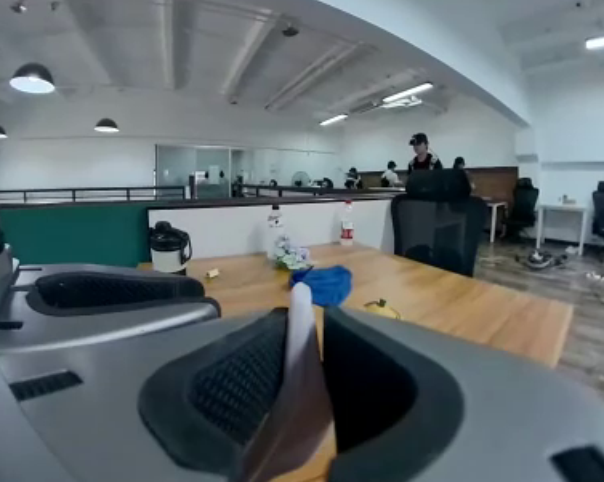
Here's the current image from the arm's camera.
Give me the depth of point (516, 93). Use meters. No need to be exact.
2.40
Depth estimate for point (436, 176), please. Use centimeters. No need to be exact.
117
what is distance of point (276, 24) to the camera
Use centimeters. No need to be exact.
245
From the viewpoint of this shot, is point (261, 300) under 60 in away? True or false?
True
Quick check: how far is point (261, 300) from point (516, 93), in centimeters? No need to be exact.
436
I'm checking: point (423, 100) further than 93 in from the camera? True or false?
True
